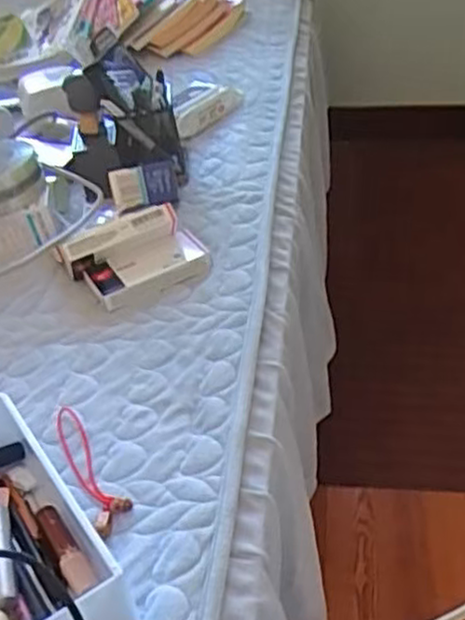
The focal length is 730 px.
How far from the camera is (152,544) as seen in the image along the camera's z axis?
0.53 meters

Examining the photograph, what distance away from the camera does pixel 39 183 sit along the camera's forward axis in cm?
88.4

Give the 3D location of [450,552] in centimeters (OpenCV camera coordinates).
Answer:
(29.7, 33.0, 97.1)

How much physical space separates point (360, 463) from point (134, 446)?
641 millimetres

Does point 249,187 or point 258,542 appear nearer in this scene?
point 258,542

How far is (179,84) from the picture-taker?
1.21 m

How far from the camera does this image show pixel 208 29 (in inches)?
52.22

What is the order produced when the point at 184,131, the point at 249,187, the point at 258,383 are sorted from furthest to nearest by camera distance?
1. the point at 184,131
2. the point at 249,187
3. the point at 258,383

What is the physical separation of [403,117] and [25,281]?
126.5cm

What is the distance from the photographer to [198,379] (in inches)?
25.92

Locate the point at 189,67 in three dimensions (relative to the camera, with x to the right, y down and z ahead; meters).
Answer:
(-0.069, -0.396, 1.231)

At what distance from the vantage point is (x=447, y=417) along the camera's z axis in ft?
3.95

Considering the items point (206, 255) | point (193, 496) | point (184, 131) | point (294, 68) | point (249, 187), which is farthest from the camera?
point (294, 68)

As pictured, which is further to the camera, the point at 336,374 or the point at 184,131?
the point at 336,374

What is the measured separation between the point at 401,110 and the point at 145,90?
3.540 feet

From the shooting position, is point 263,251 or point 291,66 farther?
point 291,66

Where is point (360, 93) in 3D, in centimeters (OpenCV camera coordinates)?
(37.6, -63.3, 217.2)

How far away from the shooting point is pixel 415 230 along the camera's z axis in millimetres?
1411

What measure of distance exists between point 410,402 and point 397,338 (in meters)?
0.13

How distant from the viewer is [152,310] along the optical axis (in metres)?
0.75

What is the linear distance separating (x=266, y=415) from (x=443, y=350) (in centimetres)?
77.2

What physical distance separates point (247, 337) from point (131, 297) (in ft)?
0.50

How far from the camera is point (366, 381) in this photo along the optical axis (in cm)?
126.5
